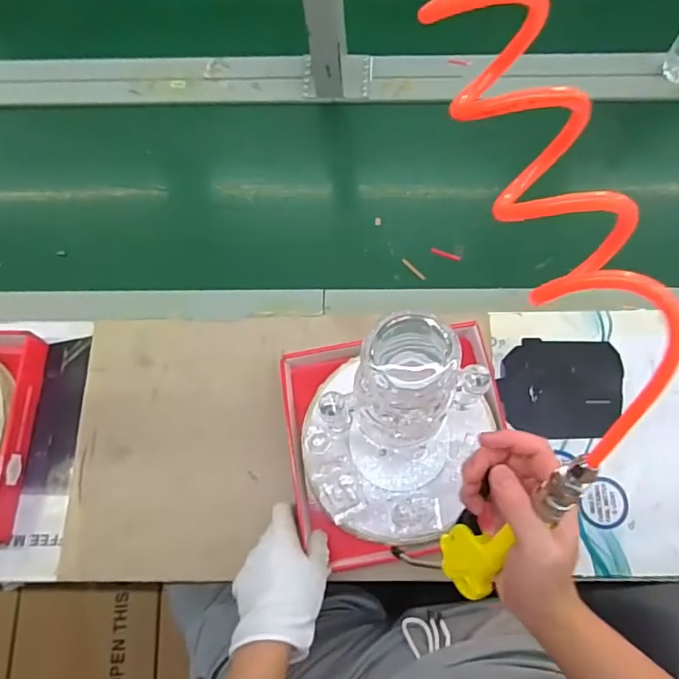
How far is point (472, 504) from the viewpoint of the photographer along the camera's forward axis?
395 millimetres

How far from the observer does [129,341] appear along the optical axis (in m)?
0.67

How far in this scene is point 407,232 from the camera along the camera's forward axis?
0.70 meters

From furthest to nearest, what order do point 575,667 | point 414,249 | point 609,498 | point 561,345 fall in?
point 414,249 > point 561,345 > point 609,498 > point 575,667

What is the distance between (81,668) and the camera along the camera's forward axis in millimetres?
900

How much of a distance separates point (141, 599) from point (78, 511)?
16.28 inches

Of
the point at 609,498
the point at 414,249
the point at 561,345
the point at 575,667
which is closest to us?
the point at 575,667

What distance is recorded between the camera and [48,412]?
65.7cm

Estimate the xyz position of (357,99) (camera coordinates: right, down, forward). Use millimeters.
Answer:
(28, -348, 762)

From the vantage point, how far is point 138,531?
60.5 cm

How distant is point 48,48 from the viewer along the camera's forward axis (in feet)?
3.04

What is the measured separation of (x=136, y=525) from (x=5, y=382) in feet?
0.75

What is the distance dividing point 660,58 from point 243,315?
2.278ft

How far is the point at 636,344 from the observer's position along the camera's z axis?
630mm

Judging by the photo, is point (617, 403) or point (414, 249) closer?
point (617, 403)

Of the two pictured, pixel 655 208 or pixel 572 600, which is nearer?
pixel 572 600

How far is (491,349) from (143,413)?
426 millimetres

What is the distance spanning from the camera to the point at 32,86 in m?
0.82

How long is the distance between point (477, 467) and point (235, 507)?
12.89 inches

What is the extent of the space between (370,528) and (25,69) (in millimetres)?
817

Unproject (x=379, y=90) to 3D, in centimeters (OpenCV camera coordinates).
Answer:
(6.0, -36.0, 75.9)

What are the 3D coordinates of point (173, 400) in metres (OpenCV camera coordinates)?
(-0.198, 0.074, 0.646)

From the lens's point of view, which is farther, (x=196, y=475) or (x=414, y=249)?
(x=414, y=249)
